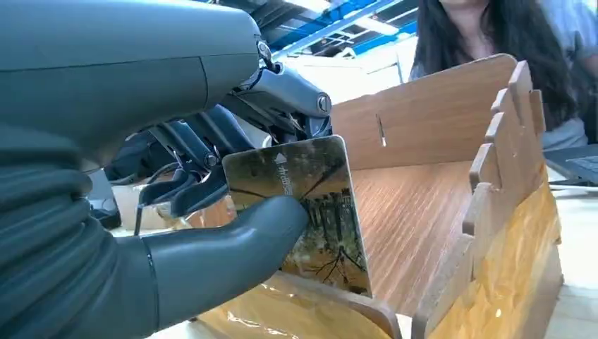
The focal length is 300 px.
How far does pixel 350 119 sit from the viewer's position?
0.936 feet

